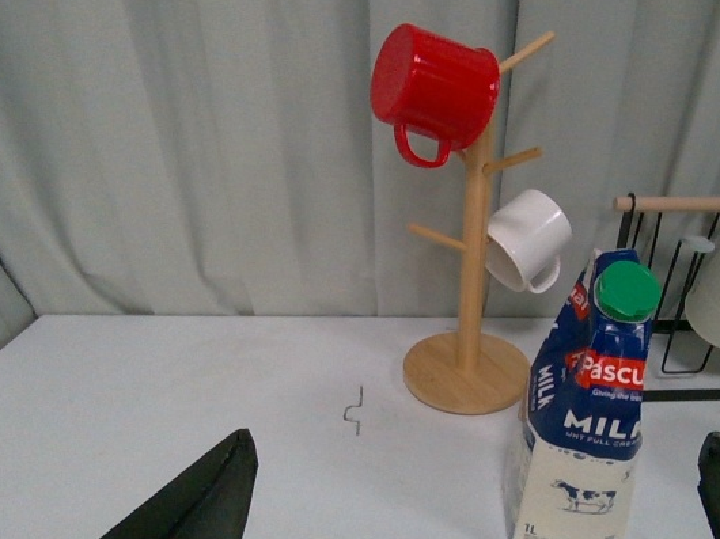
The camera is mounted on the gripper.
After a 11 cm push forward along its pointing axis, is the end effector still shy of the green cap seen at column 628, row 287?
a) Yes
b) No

a

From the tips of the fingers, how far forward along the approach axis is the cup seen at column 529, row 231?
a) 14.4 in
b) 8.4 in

a

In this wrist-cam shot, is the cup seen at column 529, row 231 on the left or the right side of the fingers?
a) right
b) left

a

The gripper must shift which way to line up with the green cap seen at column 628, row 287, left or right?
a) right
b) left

a

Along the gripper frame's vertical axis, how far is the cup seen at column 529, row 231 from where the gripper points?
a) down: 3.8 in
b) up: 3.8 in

a

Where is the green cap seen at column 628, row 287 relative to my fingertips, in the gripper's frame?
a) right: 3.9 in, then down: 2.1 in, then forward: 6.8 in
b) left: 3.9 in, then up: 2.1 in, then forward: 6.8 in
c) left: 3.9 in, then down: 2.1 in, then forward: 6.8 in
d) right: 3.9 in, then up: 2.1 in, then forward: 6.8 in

a

